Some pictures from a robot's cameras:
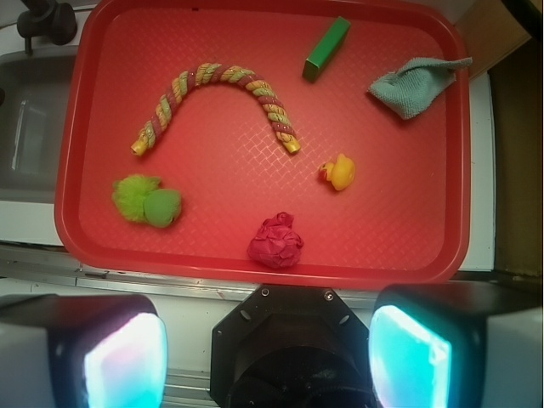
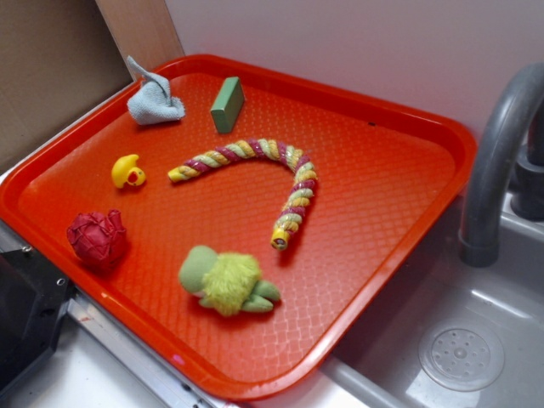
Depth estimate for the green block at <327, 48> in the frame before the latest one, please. 272 mm
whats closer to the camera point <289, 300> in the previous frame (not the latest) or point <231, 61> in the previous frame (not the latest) point <289, 300> in the previous frame (not the latest)
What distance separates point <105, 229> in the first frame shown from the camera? 288 mm
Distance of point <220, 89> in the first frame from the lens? 293 mm
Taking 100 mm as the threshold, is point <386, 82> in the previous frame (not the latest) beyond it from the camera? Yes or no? yes
